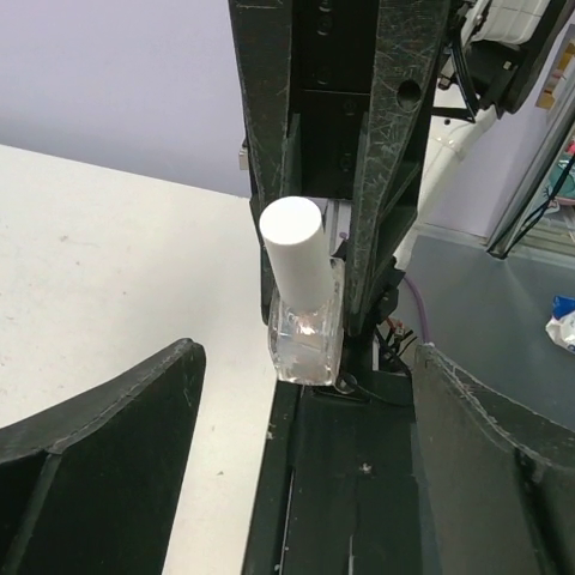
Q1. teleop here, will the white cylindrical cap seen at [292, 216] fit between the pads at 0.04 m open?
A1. Yes.

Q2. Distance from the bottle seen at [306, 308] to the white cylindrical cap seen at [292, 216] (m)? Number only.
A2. 0.030

